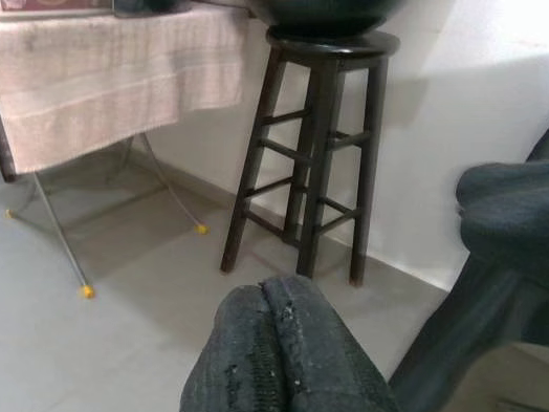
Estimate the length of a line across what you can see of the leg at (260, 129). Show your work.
True size ≈ 55.3 cm
Edge pixels: (226, 272), (280, 51)
Size in the image = √((280 − 226)² + (272 − 51)²) = 228 px
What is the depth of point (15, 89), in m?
0.67
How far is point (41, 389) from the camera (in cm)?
86.6
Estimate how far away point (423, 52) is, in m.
0.93
